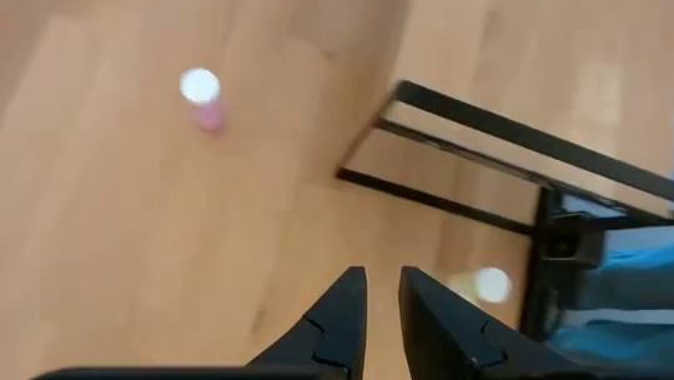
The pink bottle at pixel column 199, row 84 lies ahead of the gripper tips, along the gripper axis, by 8.3 in.
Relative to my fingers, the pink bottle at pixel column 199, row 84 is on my left.
